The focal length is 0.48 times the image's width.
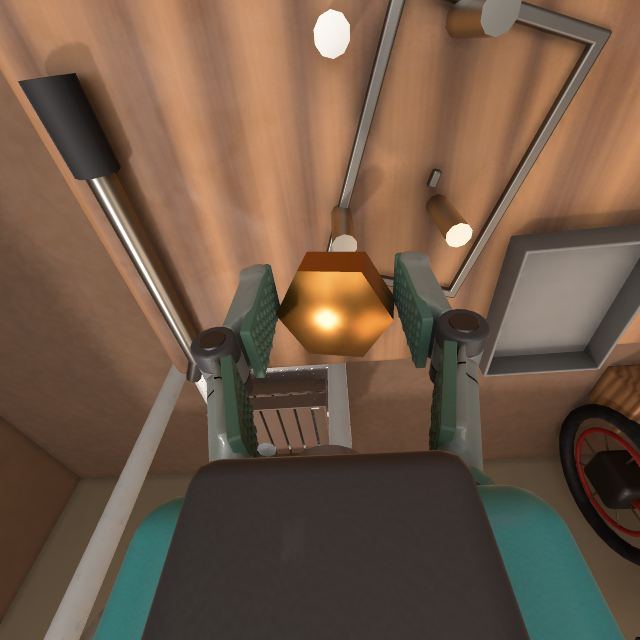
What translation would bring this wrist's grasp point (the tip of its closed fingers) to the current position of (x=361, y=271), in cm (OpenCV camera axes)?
(1.0, -1.0, -1.1)

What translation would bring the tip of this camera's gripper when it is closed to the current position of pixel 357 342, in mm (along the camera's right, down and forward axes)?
(10, 19, 3)

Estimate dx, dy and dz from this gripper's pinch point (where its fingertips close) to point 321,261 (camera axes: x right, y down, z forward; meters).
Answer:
(-0.006, -0.015, -0.001)

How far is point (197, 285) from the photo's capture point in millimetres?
282

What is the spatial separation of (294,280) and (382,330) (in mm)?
43

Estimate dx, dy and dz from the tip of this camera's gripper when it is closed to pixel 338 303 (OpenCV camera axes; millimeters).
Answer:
(1, 3, -8)

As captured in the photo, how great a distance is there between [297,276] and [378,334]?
0.043 metres

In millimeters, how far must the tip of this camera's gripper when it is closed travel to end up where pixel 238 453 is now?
74

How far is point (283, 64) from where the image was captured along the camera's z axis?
0.184 meters

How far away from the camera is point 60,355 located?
1471mm

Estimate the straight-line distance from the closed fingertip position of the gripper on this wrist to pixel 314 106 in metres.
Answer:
0.136

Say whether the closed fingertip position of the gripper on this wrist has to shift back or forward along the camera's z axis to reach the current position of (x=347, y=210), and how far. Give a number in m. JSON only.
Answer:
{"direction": "forward", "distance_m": 0.093}

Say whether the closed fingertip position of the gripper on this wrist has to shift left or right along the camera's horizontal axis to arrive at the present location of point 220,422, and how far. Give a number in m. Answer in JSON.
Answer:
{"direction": "left", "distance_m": 0.031}

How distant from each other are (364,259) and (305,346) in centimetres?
4.9

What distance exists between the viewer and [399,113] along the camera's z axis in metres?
0.199

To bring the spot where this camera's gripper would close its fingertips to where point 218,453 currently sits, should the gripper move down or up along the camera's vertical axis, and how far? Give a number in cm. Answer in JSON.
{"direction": "down", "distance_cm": 4.3}

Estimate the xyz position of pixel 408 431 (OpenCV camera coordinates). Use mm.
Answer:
(514, 648, 1877)

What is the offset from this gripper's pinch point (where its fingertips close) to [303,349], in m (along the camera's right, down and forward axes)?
(-0.023, 0.040, 0.197)

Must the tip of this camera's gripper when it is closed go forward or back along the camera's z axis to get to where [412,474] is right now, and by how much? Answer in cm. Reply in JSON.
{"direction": "back", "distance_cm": 10.3}

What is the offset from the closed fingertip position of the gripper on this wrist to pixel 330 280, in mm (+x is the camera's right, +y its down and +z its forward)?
(-2, -6, -9)
